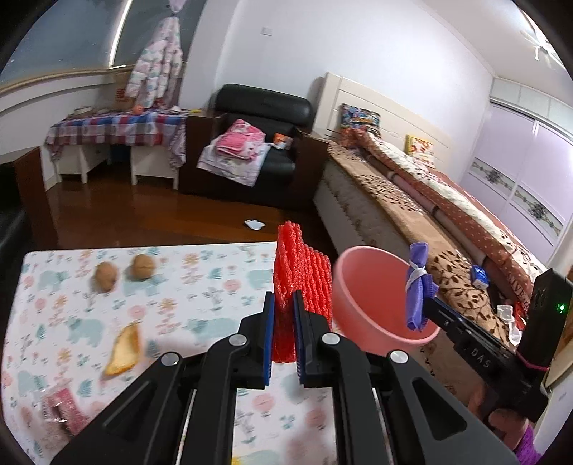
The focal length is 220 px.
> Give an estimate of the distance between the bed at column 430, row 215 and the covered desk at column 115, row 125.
Around 1874 millimetres
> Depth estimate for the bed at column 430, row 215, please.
Around 803 millimetres
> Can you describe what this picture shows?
A black gripper holds a red mesh-like sleeve over a flower-patterned table with a pink tub and a few small items on it, while a second gripper on the right holds something purple and a bed and a dark chair stand in the background.
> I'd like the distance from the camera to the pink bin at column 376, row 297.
Around 454 millimetres
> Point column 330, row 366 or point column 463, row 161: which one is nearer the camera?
Point column 330, row 366
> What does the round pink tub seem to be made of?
It seems to be made of plastic.
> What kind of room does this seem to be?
A bedroom
